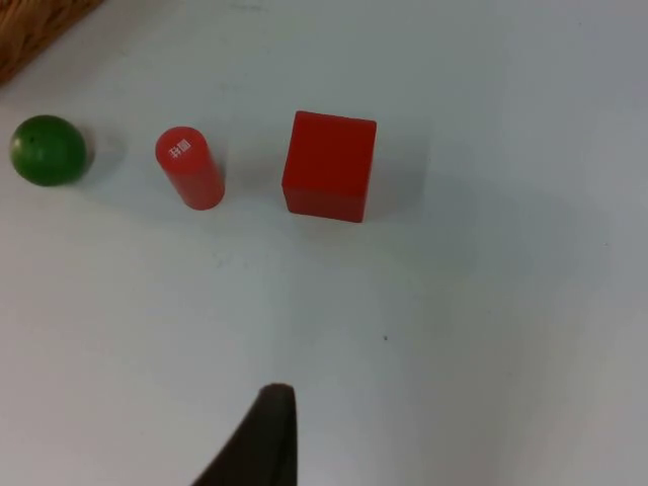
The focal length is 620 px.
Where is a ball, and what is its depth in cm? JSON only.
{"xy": [47, 151], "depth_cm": 37.1}
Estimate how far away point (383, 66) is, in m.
0.423
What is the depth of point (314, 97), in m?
0.418
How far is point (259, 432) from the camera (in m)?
0.093
